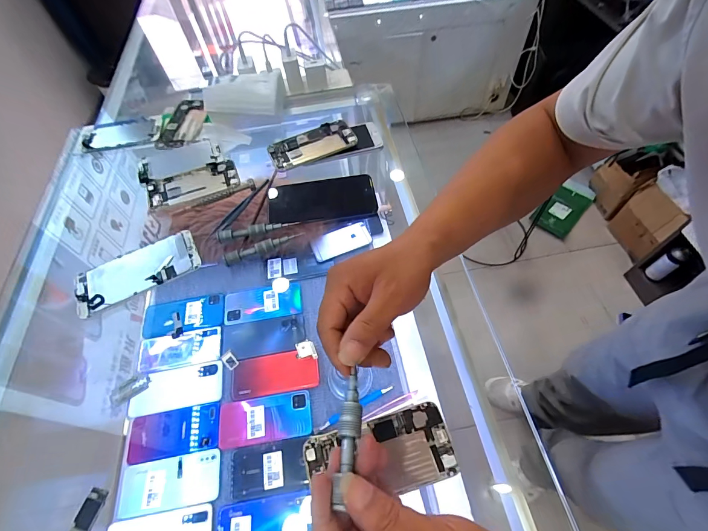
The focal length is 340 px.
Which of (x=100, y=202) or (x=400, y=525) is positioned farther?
(x=100, y=202)

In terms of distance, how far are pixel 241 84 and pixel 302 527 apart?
2.267 feet

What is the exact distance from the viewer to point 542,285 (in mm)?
1391

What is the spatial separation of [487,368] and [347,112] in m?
0.976

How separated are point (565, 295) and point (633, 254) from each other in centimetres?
34.2

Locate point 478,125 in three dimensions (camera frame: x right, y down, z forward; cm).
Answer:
(68.9, -78.0, 189.8)

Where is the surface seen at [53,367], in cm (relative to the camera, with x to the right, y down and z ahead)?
(-127.9, 43.3, 145.5)

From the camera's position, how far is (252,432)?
0.582 metres

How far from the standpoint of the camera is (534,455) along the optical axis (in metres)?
1.048

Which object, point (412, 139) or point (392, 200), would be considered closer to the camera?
point (392, 200)

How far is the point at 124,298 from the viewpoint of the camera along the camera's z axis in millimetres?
427

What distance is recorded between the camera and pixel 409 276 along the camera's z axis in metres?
0.283

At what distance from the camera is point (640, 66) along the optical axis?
0.269 metres

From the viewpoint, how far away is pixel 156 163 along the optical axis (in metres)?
0.557

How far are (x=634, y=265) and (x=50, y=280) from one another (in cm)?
248.4

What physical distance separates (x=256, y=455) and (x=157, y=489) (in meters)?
0.161

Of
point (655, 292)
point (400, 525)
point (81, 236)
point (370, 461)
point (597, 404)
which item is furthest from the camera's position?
point (81, 236)

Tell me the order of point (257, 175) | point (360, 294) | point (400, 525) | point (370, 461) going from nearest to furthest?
1. point (400, 525)
2. point (370, 461)
3. point (360, 294)
4. point (257, 175)

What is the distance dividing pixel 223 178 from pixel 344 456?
1.464ft

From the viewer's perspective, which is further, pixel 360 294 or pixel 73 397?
pixel 73 397

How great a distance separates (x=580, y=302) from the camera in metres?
1.336

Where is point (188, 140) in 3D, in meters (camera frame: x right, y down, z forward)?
(-0.283, -0.214, 0.587)

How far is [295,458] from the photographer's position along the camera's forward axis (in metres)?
0.560
